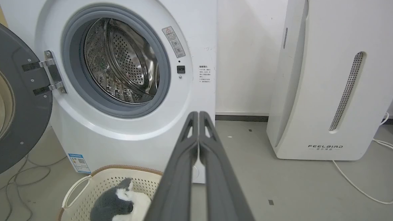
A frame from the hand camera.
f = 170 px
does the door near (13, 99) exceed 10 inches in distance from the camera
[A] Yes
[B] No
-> [A]
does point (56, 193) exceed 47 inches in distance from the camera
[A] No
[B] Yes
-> [A]
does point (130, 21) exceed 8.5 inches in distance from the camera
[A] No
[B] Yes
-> [B]
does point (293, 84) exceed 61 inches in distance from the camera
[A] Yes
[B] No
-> [B]
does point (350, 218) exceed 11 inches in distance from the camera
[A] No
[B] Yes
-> [B]
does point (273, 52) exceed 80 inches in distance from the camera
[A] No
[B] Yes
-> [A]
